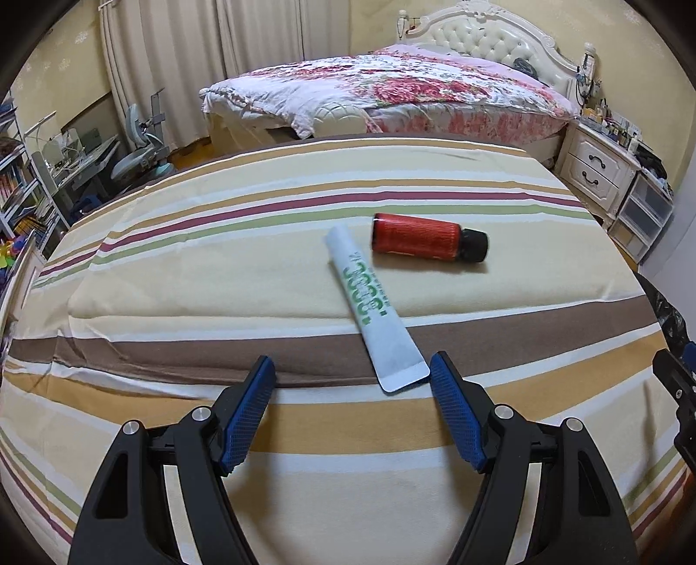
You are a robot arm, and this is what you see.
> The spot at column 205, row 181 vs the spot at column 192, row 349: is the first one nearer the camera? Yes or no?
no
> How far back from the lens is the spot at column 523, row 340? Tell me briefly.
It's 4.8 inches away.
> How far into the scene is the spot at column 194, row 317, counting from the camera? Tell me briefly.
Looks like 5.6 inches.
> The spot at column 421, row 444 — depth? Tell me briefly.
The depth is 3.9 inches.
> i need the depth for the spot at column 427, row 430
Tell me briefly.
4.0 inches or so.
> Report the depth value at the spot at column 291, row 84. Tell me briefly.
The spot at column 291, row 84 sits about 20.4 inches away.
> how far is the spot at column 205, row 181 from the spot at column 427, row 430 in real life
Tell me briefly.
The distance is about 12.1 inches.
